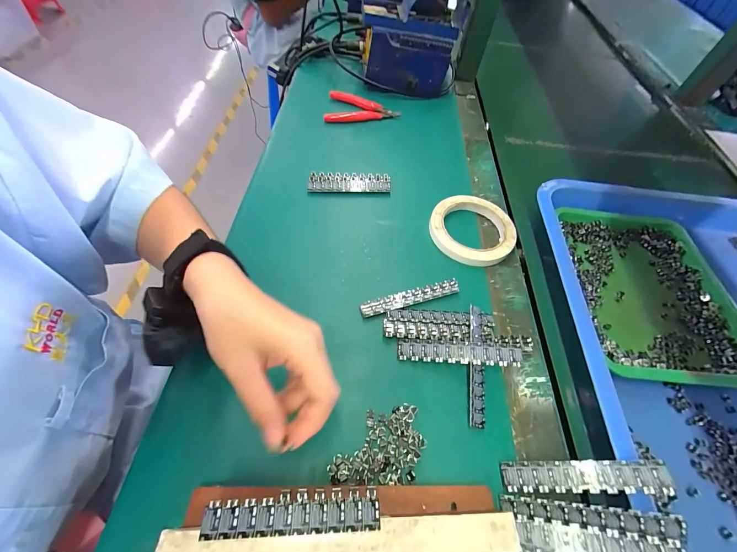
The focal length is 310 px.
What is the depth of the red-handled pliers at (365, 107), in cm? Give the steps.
Edges: (323, 114), (399, 114)
Actual size across the view ≈ 12.6 cm
Size in pixels = 399 - 323 = 76 px
Depth = focal length · actual size / size in pixels = 310 · 12.6 / 76 = 51.4 cm
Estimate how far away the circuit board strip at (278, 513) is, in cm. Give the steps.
Edges: (201, 518), (379, 506)
Actual size across the view ≈ 11.2 cm
Size in pixels = √((379 - 201)² + (518 - 506)²) = 178 px
Depth = focal length · actual size / size in pixels = 310 · 11.2 / 178 = 19.5 cm
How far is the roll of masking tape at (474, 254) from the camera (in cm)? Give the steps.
Edges: (429, 230), (516, 230)
Actual size across the view ≈ 10.8 cm
Size in pixels = 516 - 429 = 87 px
Depth = focal length · actual size / size in pixels = 310 · 10.8 / 87 = 38.5 cm
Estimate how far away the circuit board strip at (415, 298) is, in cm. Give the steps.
Edges: (360, 311), (458, 284)
Actual size across the view ≈ 10.7 cm
Size in pixels = √((458 - 360)² + (311 - 284)²) = 102 px
Depth = focal length · actual size / size in pixels = 310 · 10.7 / 102 = 32.5 cm
